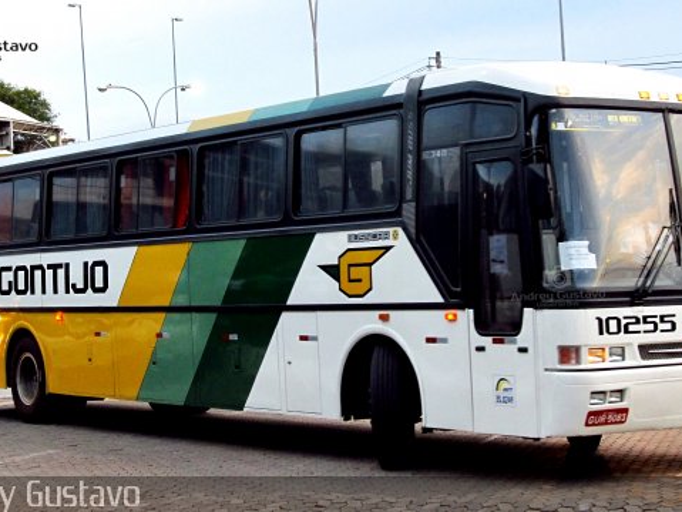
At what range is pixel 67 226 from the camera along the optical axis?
16.4 metres

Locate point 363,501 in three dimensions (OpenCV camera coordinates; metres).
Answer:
(0.17, 1.84, 9.87)

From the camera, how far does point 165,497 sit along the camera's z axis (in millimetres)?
10537

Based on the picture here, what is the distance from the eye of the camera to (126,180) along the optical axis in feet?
50.1

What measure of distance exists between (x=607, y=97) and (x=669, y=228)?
115cm

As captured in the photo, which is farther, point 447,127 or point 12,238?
point 12,238

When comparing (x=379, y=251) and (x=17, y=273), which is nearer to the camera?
(x=379, y=251)

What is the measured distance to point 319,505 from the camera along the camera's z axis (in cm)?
975

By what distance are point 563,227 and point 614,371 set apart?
116 cm

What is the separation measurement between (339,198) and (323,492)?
9.64ft

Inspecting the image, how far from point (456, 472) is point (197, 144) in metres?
4.89

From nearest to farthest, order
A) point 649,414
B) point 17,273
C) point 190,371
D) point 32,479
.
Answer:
point 649,414 < point 32,479 < point 190,371 < point 17,273

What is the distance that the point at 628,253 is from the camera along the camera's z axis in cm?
1012

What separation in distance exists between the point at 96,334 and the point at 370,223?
549cm

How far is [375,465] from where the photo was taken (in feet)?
39.3

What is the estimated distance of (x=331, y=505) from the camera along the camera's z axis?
9.73 metres

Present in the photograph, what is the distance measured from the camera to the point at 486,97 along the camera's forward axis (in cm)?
1062

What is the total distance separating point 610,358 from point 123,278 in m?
7.06

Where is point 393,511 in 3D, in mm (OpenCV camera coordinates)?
(375, 1813, 9339)

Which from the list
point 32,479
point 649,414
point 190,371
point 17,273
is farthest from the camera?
point 17,273

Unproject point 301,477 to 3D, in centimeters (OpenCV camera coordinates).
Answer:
(-35, 191, 1139)

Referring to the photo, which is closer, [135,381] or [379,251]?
[379,251]

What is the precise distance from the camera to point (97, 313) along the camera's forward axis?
15.8 metres
